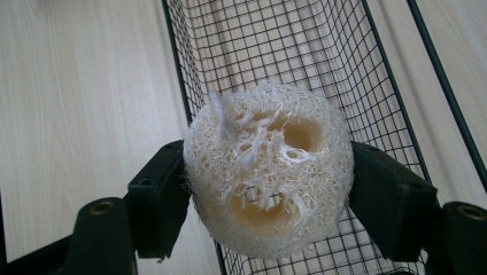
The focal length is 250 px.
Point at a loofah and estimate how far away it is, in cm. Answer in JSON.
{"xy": [269, 156], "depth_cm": 7.8}
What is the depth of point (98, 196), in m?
0.259
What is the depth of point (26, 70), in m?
0.288
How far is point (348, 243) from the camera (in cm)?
23.1
